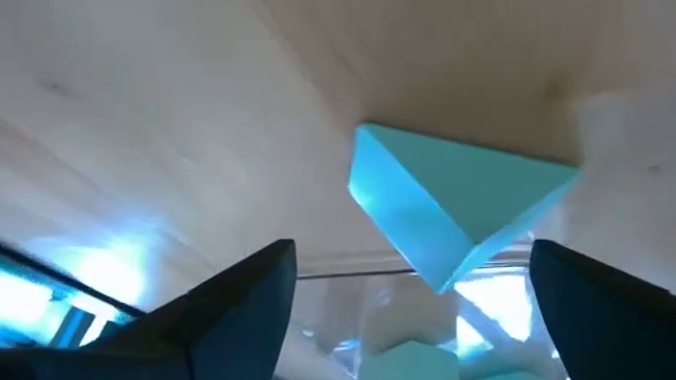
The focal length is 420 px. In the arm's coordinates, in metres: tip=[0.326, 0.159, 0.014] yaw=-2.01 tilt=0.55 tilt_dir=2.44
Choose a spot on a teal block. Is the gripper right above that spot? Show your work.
Teal block: pixel (452, 202)
Spot straight below the gripper: (419, 256)
Offset right in the image ~ 0.005 m
Offset up in the image ~ 0.023 m
Image right, in the arm's axes = (cos(yaw), sin(yaw)) = (cos(-2.01), sin(-2.01)) = (-0.425, -0.905)
Image up, in the arm's axes = (-sin(yaw), cos(yaw)) = (0.905, -0.425)
Move = offset right * image right + offset up * image up = 0.005 * (-0.425, -0.905) + 0.023 * (0.905, -0.425) = (0.019, -0.014) m
Goal = tip + move = (0.326, 0.159) + (0.019, -0.014) = (0.345, 0.145) m
Length of the move = sqrt(0.019**2 + (-0.014)**2) = 0.024 m
Lined up (within 0.02 m)? 0.024 >= 0.02, so no
